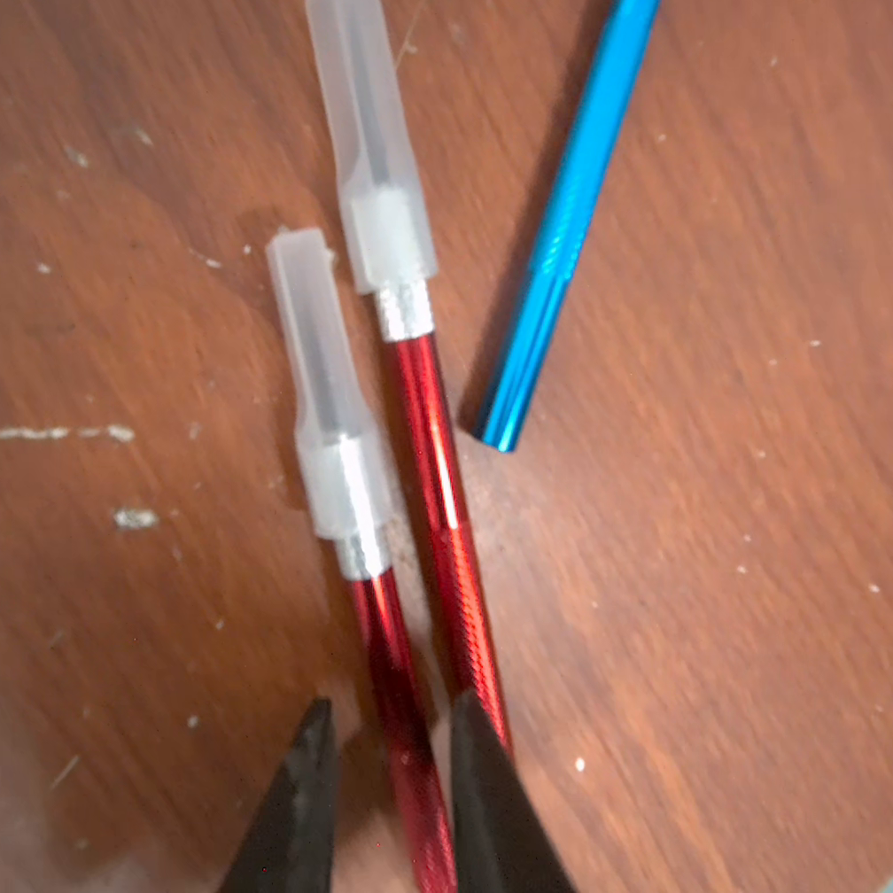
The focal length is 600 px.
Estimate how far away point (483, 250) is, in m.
0.102
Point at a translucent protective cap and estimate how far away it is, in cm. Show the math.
Position in the image: (391, 248)
Opposite edges: (329, 130), (403, 115)
Size in the image = √((403 − 329)² + (130 − 115)²) = 76 px
Physical size ≈ 1.2 cm
Depth = focal length × physical size / size in the image = 600 × 1.2 / 76 = 9.5 cm
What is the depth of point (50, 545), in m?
0.087
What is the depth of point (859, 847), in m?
0.135
